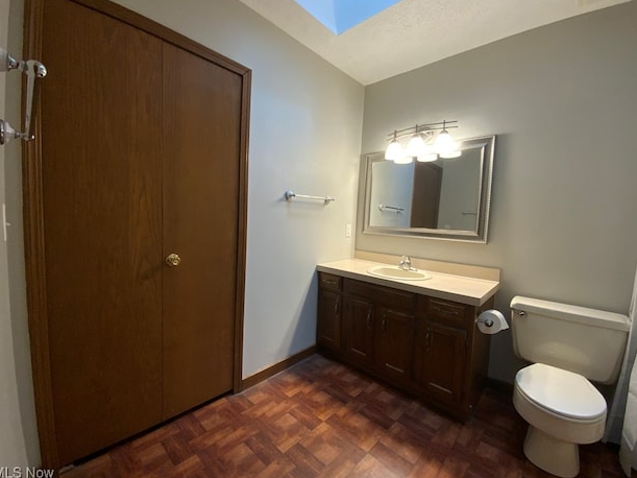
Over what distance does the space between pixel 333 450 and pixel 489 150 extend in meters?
2.12

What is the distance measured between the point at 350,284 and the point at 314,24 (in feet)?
5.92

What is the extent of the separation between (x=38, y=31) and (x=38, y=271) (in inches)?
36.1

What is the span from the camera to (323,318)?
2341mm

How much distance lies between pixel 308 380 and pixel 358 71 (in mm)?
2546

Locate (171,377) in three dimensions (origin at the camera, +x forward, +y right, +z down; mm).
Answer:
(1578, -829, 780)

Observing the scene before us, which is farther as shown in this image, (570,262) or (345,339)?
(345,339)

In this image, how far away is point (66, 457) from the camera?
128 cm

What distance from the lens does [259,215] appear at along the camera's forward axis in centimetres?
186

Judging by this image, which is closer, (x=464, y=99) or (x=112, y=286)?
(x=112, y=286)

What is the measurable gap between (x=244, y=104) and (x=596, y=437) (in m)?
2.47

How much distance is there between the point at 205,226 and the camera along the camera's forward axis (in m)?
1.62

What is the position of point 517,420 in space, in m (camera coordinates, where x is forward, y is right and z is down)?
(1.69, 1.23, 1.12)

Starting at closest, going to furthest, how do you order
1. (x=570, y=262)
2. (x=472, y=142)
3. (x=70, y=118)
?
(x=70, y=118)
(x=570, y=262)
(x=472, y=142)

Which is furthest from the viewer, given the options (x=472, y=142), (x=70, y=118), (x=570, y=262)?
(x=472, y=142)

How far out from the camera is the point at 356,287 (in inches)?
82.1

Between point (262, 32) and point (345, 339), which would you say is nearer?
point (262, 32)

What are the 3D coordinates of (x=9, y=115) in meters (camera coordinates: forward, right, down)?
(1.03, -1.13, -0.45)

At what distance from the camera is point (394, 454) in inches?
56.4

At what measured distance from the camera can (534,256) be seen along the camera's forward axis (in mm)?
1783

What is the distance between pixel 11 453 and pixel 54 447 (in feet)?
1.18

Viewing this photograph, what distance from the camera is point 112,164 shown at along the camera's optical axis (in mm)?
1284

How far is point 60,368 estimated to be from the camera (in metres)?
1.23
